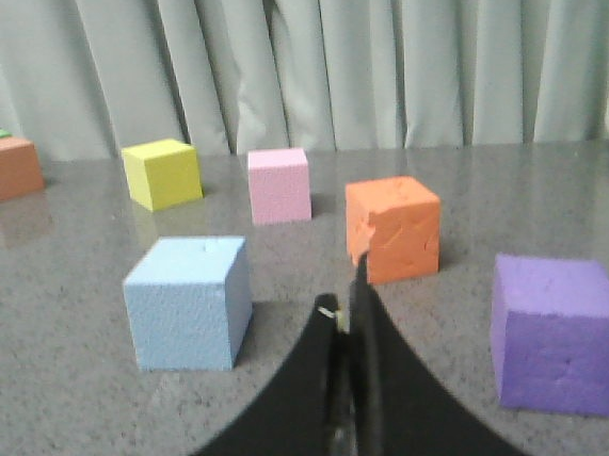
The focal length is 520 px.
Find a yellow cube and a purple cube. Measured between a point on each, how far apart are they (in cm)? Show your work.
Yellow cube: pixel (162, 168), depth: about 57.4 cm
Purple cube: pixel (560, 316), depth: about 26.0 cm
Difference across the image: about 31.2 cm
Depth difference = 57.4 - 26.0 = 31.4 cm
Total distance = sqrt(difference across the image^2 + depth difference^2) = sqrt(31.2^2 + 31.4^2) = 44.3 cm
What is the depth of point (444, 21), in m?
0.713
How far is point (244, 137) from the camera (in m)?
0.784
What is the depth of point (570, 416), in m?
0.276
